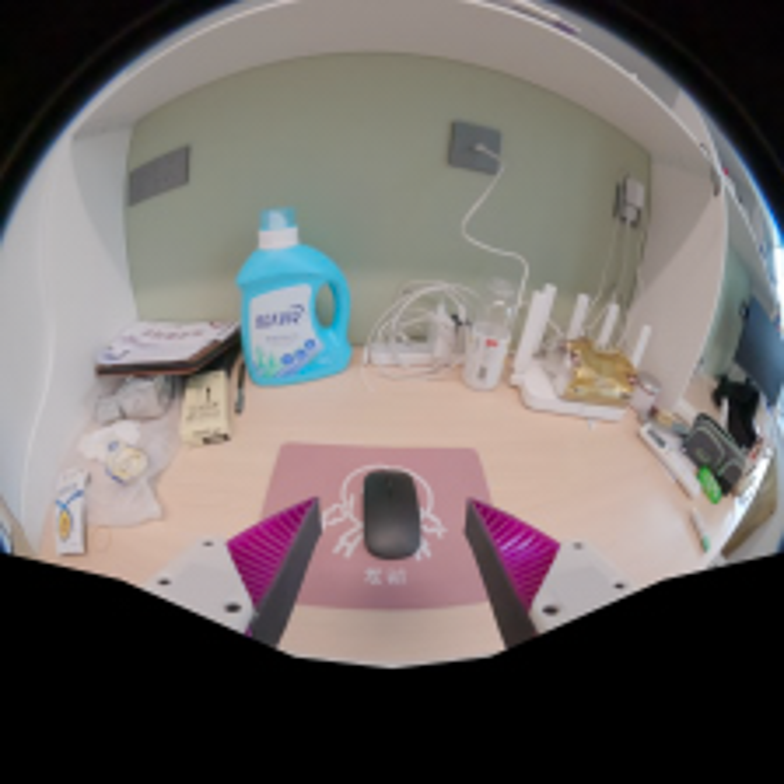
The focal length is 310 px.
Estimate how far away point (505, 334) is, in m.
0.447
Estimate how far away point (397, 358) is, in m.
0.539
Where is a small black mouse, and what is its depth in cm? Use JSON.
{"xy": [390, 495], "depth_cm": 31.0}
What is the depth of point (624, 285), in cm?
53.2
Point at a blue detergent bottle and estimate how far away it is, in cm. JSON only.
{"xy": [285, 341], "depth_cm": 44.1}
